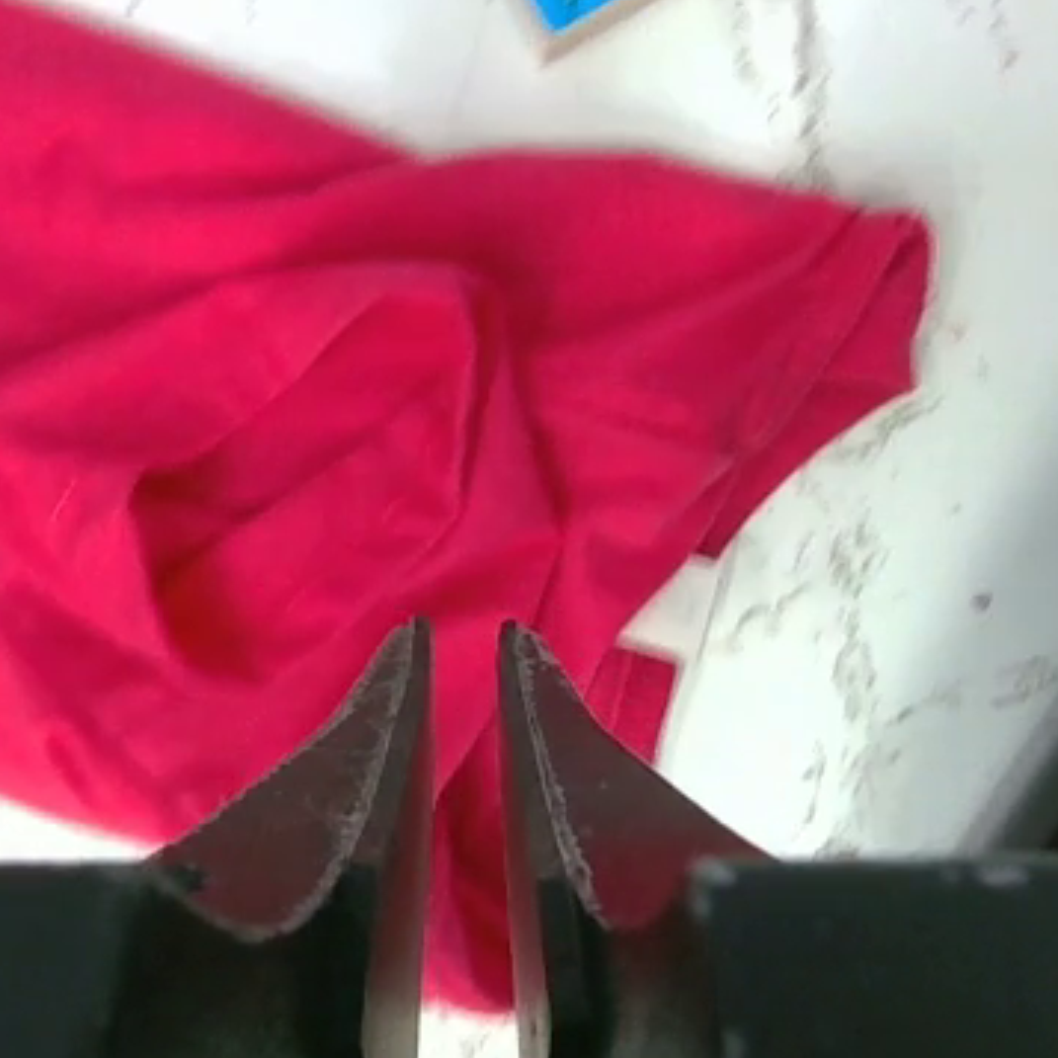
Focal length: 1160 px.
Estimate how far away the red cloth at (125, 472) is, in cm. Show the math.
Physical size ≈ 19.3 cm
Edges: (36, 804), (230, 83)
Apparent size = √((230 − 36)² + (804 − 83)²) = 747 px
Distance from the camera = focal length × physical size / apparent size = 1160 × 19.3 / 747 = 30.0 cm
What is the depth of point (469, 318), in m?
0.283
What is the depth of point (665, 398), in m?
0.278
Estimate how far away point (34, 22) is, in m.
0.284
